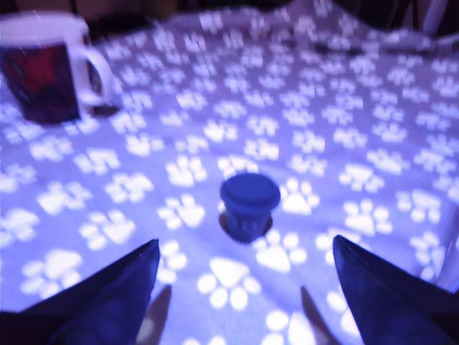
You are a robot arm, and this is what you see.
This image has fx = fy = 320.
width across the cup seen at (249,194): 3 cm
